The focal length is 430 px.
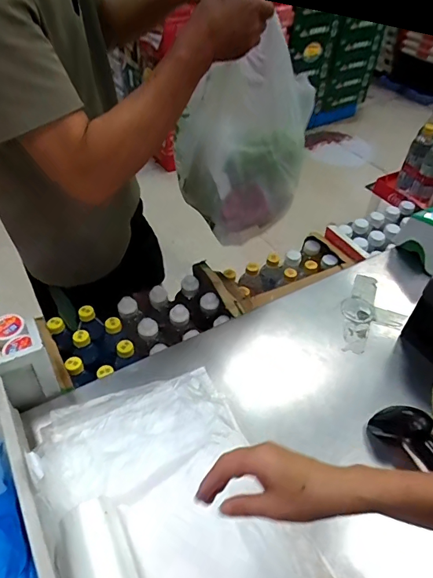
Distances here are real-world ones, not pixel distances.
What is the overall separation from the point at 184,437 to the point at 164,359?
15.3 centimetres

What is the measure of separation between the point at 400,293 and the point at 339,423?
40.9cm

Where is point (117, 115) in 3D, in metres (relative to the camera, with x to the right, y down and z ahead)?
(-0.127, -0.223, 0.550)

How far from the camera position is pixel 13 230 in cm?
85.1

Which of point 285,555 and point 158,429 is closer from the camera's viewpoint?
point 285,555

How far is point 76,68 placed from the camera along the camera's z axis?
0.692 metres

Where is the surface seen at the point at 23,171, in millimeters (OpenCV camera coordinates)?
(-322, -196, 715)

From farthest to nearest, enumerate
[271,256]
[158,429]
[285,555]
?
[271,256] > [158,429] > [285,555]

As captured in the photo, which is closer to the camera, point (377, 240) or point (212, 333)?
point (212, 333)

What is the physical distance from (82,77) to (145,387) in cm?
53.1

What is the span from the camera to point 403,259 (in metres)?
0.988

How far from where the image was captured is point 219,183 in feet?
2.428

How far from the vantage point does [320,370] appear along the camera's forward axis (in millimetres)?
748

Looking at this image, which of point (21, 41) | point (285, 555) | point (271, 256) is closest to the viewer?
point (21, 41)

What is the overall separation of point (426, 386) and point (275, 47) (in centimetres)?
60.6

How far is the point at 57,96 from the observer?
519mm

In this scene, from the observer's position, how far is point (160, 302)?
0.931m

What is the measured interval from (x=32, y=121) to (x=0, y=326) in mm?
325

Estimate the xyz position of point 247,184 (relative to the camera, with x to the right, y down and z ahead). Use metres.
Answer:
(0.054, -0.183, 0.749)

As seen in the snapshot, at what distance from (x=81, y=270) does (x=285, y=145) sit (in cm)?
50.6

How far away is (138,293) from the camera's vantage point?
4.191 ft

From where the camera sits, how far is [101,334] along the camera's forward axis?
2.960 feet

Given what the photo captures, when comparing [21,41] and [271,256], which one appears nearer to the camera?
[21,41]
